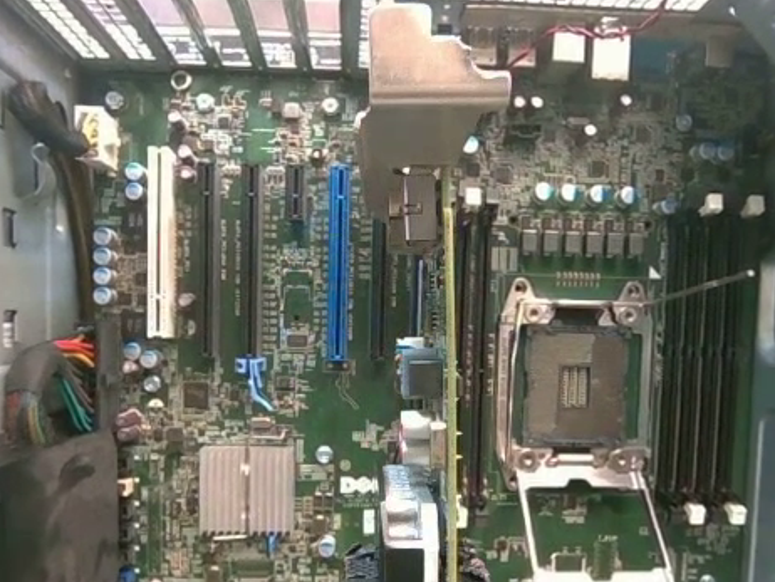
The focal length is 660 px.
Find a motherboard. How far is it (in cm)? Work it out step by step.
Position in the image: (272, 374)
Edges: (124, 344), (750, 344)
Size in the image = 750 - 124 = 626 px
Physical size ~ 30.3 cm
Depth = focal length * physical size / size in the image = 660 * 30.3 / 626 = 31.9 cm
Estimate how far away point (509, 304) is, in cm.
31.8
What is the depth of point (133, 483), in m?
0.316
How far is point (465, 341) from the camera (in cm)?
31.7
